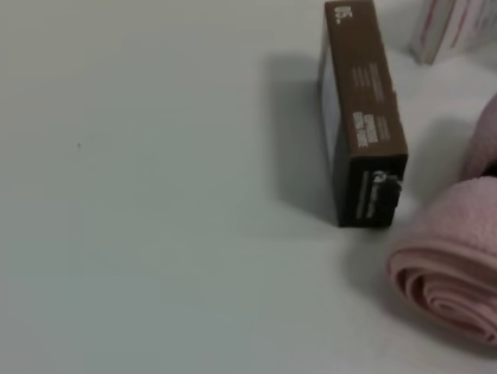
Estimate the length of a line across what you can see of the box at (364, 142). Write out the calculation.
True size ≈ 15.6 cm
Edges: (343, 1), (378, 227)
Size in pixels = √((378 - 343)² + (227 - 1)²) = 229 px
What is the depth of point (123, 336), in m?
0.419
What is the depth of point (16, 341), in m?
0.418
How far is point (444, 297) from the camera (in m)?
0.392
